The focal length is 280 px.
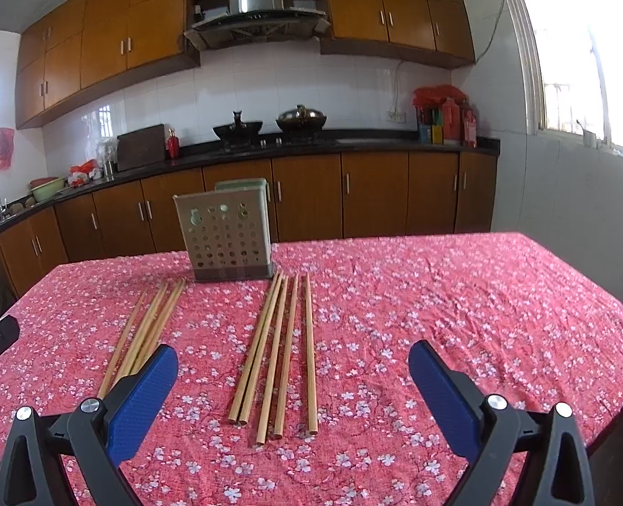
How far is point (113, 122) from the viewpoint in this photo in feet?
5.195

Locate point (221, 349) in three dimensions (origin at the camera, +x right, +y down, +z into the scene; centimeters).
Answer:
(-9.6, 10.4, 27.5)

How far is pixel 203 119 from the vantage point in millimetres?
1720

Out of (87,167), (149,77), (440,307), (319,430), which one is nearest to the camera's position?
(319,430)

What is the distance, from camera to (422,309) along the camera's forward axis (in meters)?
0.328

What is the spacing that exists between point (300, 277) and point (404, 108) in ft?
6.596

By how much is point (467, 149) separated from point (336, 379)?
1791mm

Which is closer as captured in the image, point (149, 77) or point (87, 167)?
point (149, 77)

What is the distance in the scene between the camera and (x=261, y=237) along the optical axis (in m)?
0.392

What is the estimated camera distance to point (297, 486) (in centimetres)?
14.3

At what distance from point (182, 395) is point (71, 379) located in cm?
15.7

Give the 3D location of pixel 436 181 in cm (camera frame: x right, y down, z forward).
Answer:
(77.7, -44.7, 156.2)

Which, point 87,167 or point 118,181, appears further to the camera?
point 87,167

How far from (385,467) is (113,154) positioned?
2295mm

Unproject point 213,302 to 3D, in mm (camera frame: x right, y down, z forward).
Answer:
(-134, 67, 362)

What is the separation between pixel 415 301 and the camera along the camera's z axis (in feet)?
1.138

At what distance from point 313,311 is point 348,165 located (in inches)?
50.01

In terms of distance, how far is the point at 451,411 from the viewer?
70 mm

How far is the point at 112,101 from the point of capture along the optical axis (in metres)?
1.514

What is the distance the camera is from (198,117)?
170.8cm

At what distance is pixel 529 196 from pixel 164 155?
2473 millimetres

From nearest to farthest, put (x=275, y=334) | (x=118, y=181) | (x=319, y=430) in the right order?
(x=319, y=430) < (x=275, y=334) < (x=118, y=181)

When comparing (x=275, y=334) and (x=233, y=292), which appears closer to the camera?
(x=275, y=334)
